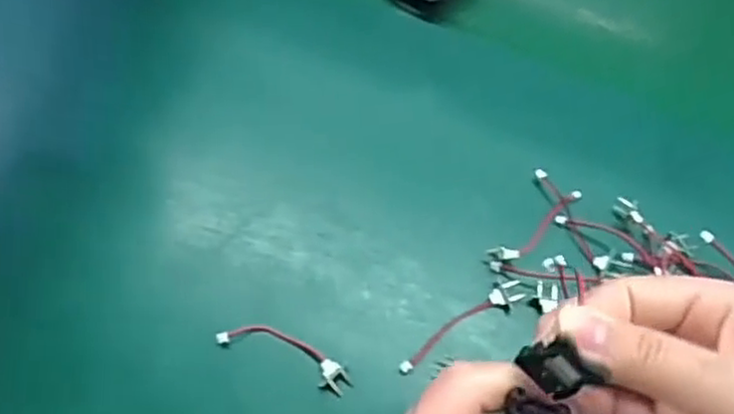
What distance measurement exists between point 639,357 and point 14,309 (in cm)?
36.7

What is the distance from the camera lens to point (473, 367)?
0.236m

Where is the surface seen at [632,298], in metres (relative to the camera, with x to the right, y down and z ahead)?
(0.093, 0.032, 0.248)

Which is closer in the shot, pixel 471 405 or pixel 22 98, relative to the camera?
pixel 471 405

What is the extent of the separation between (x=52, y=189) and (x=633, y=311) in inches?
13.90

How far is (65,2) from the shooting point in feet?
1.427

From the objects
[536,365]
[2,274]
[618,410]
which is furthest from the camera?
[2,274]

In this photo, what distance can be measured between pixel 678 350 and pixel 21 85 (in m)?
0.392

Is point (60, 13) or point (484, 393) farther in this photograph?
point (60, 13)

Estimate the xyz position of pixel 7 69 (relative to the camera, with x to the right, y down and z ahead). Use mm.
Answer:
(-216, -83, 425)

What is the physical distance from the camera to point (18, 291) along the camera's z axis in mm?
433

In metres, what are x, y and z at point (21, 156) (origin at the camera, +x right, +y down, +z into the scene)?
(-0.212, -0.031, 0.433)

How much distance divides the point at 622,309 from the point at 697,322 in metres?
0.024

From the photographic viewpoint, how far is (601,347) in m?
0.222

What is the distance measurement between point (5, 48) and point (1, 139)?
0.179 feet

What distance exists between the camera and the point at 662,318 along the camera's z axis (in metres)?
0.244

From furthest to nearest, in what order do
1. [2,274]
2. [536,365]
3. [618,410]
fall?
1. [2,274]
2. [618,410]
3. [536,365]

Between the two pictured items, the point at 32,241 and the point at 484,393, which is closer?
the point at 484,393

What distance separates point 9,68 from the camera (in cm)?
42.6

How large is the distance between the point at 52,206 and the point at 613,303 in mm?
346

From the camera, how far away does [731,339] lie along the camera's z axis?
9.06 inches

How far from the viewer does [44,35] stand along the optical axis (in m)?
0.433

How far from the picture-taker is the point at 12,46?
0.425 m
